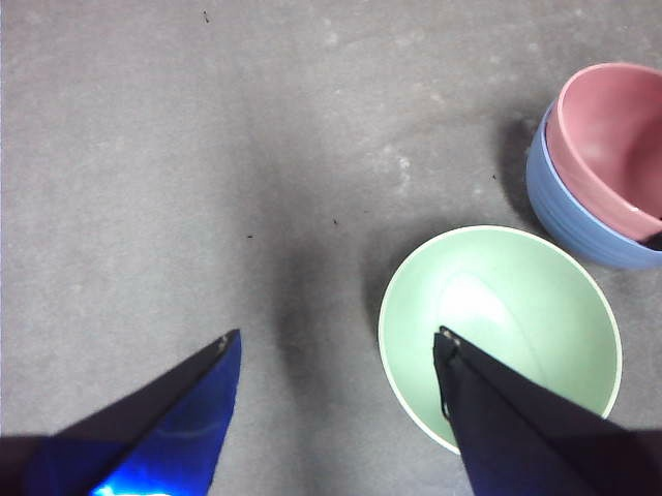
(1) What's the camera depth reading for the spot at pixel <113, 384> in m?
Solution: 0.363
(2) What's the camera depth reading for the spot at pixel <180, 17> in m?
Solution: 0.495
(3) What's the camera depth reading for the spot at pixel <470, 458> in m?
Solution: 0.108
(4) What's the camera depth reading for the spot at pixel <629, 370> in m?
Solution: 0.360
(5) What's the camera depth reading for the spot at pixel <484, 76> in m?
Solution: 0.460
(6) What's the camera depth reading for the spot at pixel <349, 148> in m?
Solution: 0.434
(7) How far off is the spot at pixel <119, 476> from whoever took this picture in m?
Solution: 0.072
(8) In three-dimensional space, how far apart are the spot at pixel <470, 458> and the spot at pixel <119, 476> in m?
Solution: 0.074
